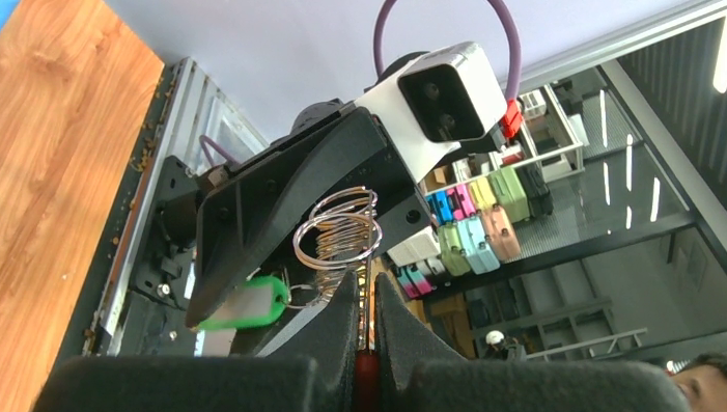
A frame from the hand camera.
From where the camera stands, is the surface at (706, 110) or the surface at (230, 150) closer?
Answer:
The surface at (230, 150)
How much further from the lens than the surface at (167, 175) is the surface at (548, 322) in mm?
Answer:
3237 millimeters
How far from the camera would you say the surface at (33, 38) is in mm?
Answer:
466 millimeters
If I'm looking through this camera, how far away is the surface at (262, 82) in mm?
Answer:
779 millimeters
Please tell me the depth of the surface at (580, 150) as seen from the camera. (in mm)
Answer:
4099 millimeters
